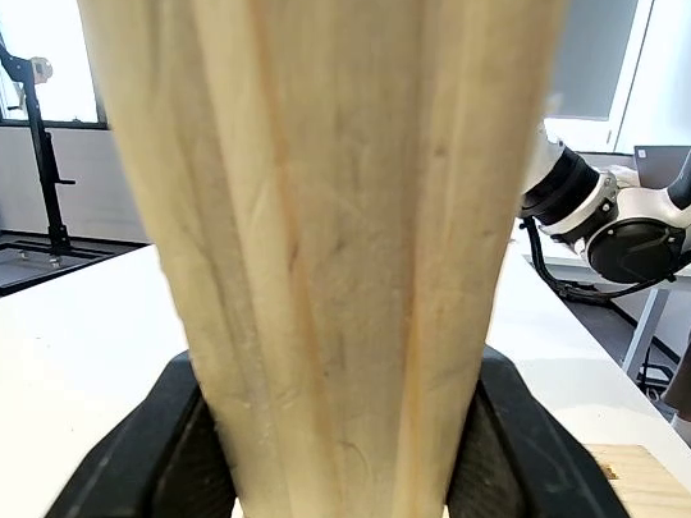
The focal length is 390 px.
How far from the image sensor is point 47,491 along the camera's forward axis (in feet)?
0.669

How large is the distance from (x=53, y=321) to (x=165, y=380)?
0.426 metres

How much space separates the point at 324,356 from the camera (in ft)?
0.181

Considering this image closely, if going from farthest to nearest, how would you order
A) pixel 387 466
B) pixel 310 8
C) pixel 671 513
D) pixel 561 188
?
pixel 561 188, pixel 671 513, pixel 387 466, pixel 310 8

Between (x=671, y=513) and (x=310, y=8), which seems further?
(x=671, y=513)

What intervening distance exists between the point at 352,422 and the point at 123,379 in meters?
0.317

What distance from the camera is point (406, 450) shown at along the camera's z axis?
62mm

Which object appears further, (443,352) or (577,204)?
(577,204)

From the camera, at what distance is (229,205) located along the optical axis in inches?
1.91

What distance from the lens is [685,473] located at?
238 millimetres

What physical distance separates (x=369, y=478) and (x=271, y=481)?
18mm

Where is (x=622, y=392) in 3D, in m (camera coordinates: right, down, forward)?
(0.234, 0.112, 0.314)

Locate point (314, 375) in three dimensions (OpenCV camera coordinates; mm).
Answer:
(-5, 17, 56)

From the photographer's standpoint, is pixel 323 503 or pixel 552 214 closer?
pixel 323 503

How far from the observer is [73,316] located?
16.08 inches

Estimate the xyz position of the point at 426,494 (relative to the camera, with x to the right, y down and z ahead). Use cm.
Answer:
(1.5, 4.3, 6.7)

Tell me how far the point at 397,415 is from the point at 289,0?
5.4 cm

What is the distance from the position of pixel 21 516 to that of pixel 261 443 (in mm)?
225

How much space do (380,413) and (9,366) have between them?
388 mm

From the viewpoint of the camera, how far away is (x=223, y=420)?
6.2cm

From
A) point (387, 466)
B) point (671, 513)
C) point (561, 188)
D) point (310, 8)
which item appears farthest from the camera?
point (561, 188)

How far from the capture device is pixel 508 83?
0.044 m

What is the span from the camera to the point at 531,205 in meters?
0.340
